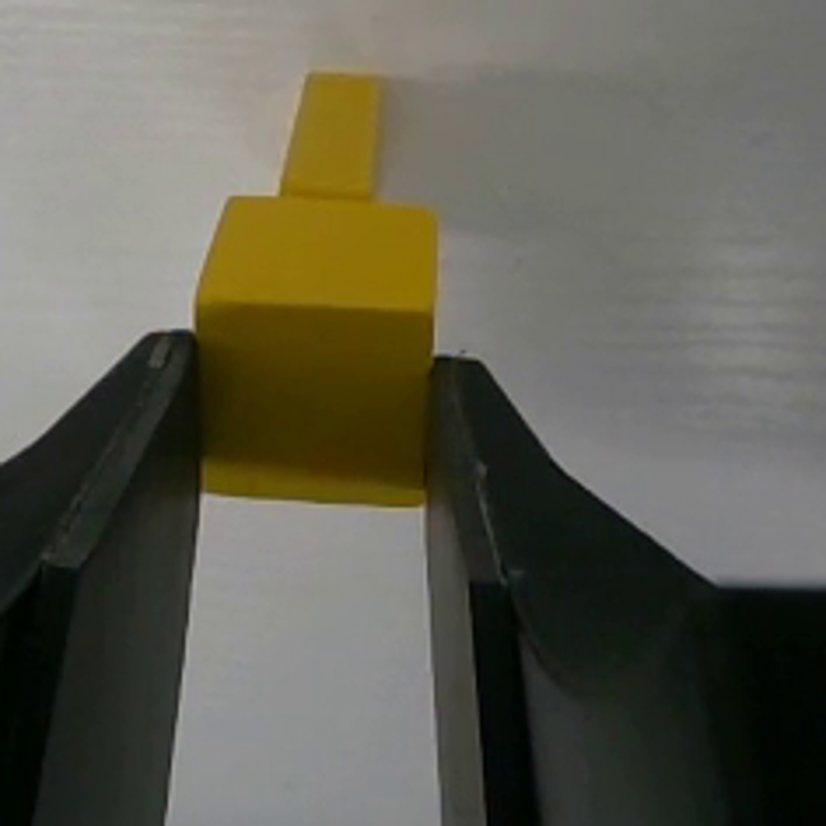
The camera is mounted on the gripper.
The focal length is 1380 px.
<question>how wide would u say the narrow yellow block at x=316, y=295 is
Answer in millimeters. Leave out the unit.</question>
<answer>24</answer>
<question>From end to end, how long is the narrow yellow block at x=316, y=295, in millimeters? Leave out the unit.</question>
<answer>34</answer>
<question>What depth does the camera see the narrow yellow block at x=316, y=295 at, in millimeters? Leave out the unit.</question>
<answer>144</answer>
